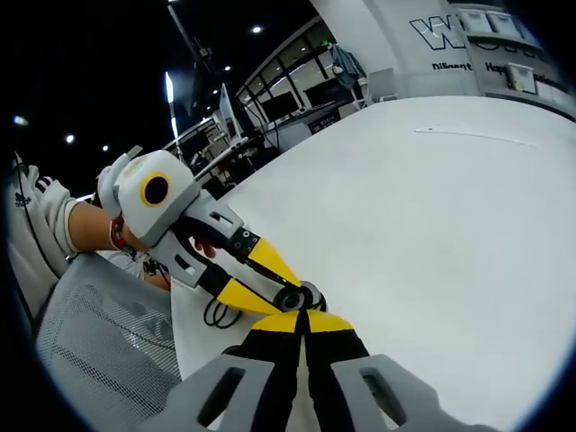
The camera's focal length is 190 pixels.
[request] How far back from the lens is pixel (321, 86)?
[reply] Approx. 2715 mm
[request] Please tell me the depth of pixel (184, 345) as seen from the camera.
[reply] Approx. 159 mm
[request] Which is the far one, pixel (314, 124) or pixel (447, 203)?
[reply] Pixel (314, 124)
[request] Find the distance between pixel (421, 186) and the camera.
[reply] Approx. 193 mm
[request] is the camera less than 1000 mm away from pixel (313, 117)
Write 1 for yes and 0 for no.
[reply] 0
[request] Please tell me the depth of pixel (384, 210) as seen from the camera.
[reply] Approx. 196 mm
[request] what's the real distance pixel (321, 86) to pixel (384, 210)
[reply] Approx. 3449 mm
